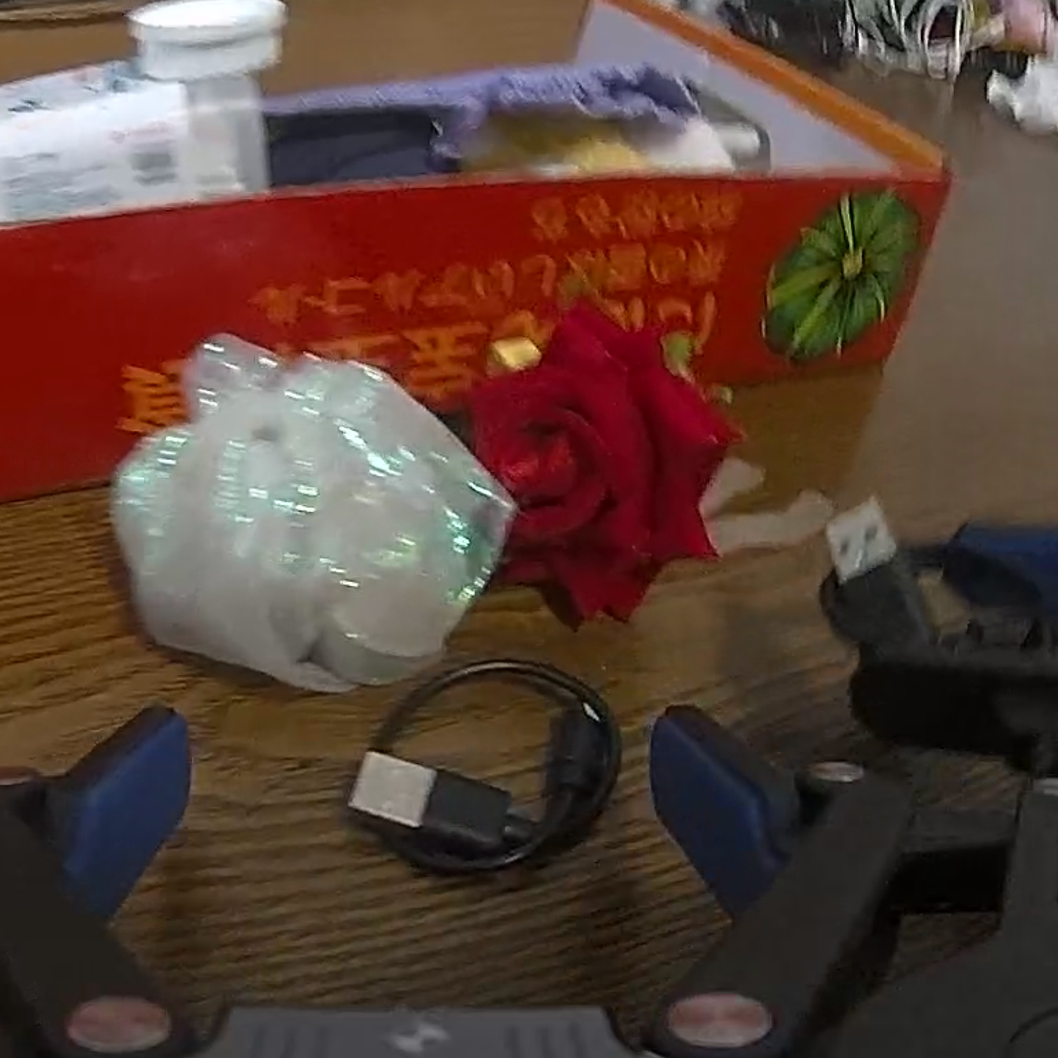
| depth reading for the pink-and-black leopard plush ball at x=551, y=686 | No pink-and-black leopard plush ball in view |
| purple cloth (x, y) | x=566, y=98 |
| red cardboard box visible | Yep |
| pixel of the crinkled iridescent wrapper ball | x=294, y=530 |
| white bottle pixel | x=115, y=131 |
